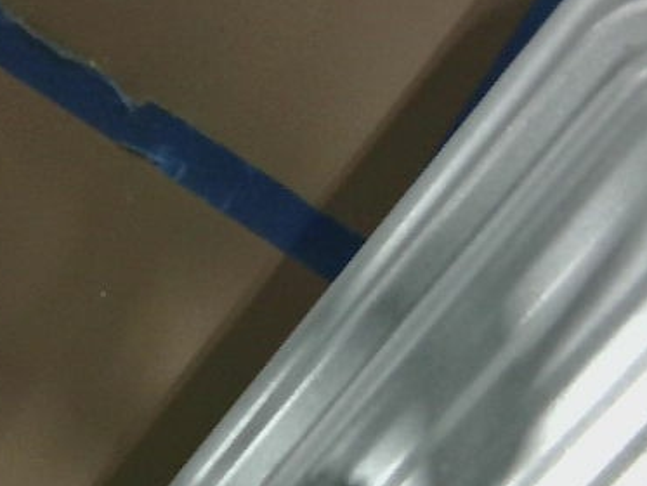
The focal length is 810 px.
pixel of the ridged white tray:
(628, 316)
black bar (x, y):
Not in view.
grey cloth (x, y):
Can't see any grey cloth.
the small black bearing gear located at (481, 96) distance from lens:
No small black bearing gear in view.
